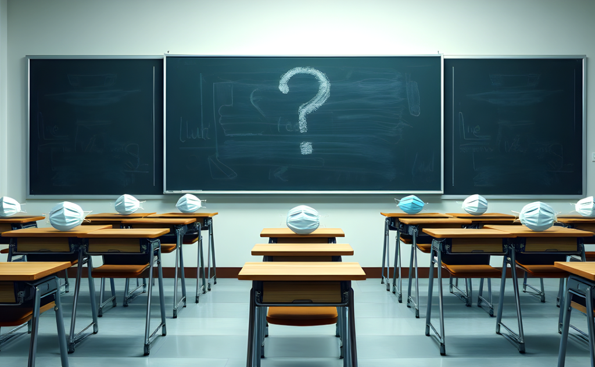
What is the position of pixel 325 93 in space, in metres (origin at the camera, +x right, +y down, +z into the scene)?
(0.32, -1.05, 4.52)

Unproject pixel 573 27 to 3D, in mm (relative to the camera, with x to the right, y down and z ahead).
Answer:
(3259, -1844, 4594)

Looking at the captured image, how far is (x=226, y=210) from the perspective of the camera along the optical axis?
4.58m

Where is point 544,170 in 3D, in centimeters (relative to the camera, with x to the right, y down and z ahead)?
(287, -15, 452)

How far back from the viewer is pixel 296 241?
2691 millimetres

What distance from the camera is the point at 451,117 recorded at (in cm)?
452

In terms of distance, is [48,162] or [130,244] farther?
[48,162]

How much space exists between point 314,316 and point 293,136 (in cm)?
294

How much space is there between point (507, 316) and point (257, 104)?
3250mm

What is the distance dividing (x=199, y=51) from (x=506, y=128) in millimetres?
3711

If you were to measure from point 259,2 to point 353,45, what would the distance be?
4.00 feet

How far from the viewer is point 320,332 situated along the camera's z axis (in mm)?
2764

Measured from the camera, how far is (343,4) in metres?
4.57

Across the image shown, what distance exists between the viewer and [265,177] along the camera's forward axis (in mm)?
4520

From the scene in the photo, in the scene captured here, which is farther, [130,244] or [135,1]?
[135,1]

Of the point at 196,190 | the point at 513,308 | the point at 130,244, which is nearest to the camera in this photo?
the point at 130,244

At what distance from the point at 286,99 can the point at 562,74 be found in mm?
3238

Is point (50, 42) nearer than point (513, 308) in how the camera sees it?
No

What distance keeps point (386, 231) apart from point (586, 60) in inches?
125

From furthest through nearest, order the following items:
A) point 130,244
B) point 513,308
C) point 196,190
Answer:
point 196,190, point 513,308, point 130,244

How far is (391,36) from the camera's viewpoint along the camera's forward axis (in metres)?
4.57

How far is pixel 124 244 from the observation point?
2.54 m

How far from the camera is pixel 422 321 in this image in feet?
9.83
